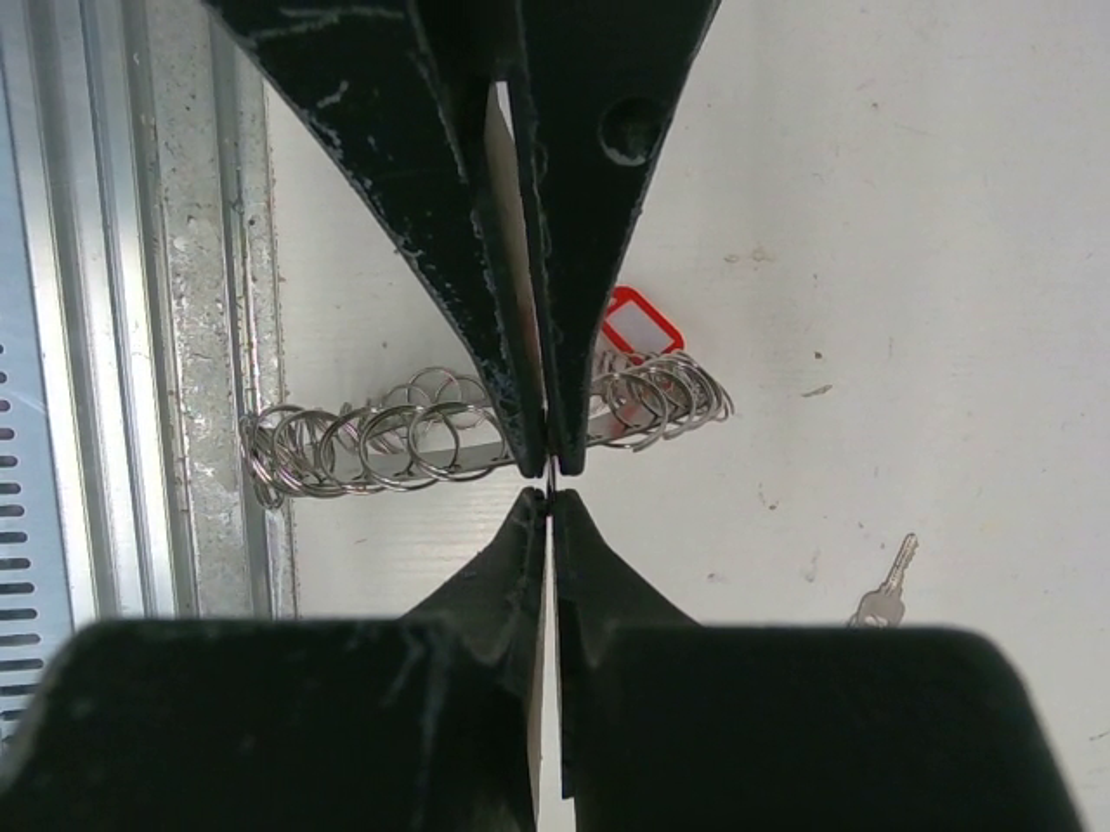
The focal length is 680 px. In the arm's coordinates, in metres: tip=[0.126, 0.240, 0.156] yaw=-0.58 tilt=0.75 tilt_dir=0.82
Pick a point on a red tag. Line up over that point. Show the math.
Red tag: at (633, 325)
Going straight down, the gripper lands at: (502, 413)
Gap right in the picture ≈ 0.057 m
Gap up in the picture ≈ 0.037 m
Picture right, in the arm's axes = (cos(yaw), sin(yaw)) = (cos(-0.58), sin(-0.58)) = (0.836, -0.548)
Picture up, in the arm's axes = (-sin(yaw), cos(yaw)) = (0.548, 0.836)
Move = gap right × picture right + gap up × picture up = 0.057 × (0.836, -0.548) + 0.037 × (0.548, 0.836) = (0.068, 0.000) m
New position = tip + move = (0.126, 0.240) + (0.068, 0.000) = (0.194, 0.240) m
Length of the move = √(0.068² + 0.000²) = 0.068 m
Lined up before moving (within 0.02 m)? 0.068 ≥ 0.02, so no
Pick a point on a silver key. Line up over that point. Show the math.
Silver key: at (880, 607)
Going straight down, the gripper lands at: (502, 413)
Gap right in the picture ≈ 0.186 m
Gap up in the picture ≈ -0.101 m
Picture right, in the arm's axes = (cos(yaw), sin(yaw)) = (cos(-0.58), sin(-0.58)) = (0.836, -0.548)
Picture up, in the arm's axes = (-sin(yaw), cos(yaw)) = (0.548, 0.836)
Move = gap right × picture right + gap up × picture up = 0.186 × (0.836, -0.548) + (-0.101) × (0.548, 0.836) = (0.100, -0.186) m
New position = tip + move = (0.126, 0.240) + (0.100, -0.186) = (0.226, 0.054) m
Length of the move = √(0.100² + (-0.186)²) = 0.211 m
Lined up before moving (within 0.02 m)? 0.211 ≥ 0.02, so no
